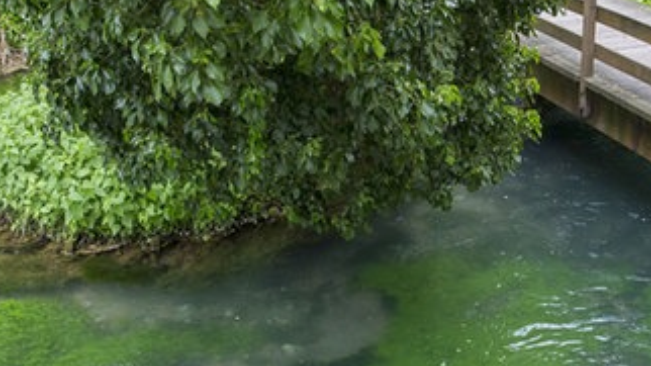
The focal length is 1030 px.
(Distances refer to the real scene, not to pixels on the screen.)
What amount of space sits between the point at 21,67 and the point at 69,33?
8.23 m

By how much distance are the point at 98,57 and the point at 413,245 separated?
11.1 ft

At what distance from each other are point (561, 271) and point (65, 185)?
3.94 m

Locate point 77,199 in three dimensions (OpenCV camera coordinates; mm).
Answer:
(-1880, 117, 8291)

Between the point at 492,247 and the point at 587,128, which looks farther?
the point at 587,128

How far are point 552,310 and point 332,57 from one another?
2.94 m

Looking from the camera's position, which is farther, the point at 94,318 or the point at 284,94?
the point at 94,318

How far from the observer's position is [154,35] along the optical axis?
5078 millimetres

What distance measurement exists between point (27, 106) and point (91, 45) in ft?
13.0

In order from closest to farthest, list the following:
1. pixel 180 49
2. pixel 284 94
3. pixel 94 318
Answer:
pixel 180 49 → pixel 284 94 → pixel 94 318

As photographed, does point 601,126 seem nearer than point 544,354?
No

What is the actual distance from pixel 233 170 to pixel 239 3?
1.28m

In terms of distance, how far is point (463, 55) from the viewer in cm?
650

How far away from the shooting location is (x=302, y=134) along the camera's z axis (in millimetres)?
5970

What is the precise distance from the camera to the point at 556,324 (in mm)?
7014

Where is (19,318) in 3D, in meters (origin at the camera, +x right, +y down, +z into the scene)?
(-2.12, 0.95, 7.68)

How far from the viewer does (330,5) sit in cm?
473

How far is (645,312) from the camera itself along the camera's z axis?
7053 mm

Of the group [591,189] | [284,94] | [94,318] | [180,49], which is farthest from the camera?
[591,189]

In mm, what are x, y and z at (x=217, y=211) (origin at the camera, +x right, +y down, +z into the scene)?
(-756, 198, 7541)

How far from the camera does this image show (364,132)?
579 cm

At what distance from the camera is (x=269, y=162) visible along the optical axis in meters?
5.99

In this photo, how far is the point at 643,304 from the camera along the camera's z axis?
7152mm
